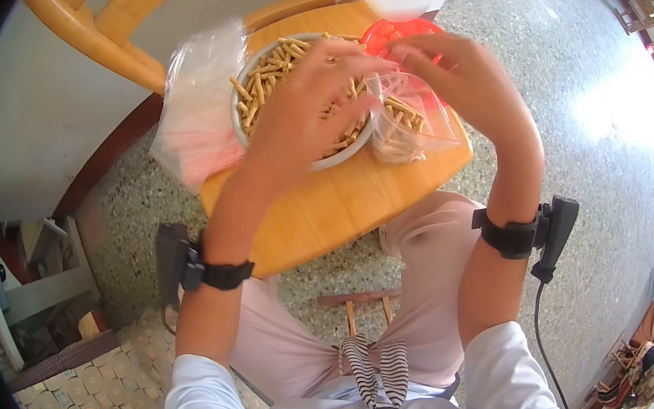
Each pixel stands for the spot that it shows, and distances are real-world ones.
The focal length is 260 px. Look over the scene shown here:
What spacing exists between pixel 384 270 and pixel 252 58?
70.6 centimetres

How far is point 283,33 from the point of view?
1.157 feet

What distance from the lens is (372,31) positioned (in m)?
0.307

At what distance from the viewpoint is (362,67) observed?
0.534 ft

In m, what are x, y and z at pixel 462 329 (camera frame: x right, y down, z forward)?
(0.158, 0.150, 0.247)

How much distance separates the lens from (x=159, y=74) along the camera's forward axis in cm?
30.4

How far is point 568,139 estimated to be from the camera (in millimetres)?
741

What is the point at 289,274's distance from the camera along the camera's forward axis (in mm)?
804

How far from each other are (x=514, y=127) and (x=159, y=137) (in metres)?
0.451

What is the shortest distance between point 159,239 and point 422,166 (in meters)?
0.344

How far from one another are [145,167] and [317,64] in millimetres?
916

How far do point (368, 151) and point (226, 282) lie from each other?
0.252 m

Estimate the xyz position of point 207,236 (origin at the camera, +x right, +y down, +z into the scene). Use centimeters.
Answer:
(-10.8, 2.8, 21.3)

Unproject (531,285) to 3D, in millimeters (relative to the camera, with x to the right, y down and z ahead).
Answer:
(850, 350, 783)

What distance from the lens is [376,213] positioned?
362mm

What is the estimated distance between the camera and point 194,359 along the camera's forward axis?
0.200 meters

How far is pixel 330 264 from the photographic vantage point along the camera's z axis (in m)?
0.797
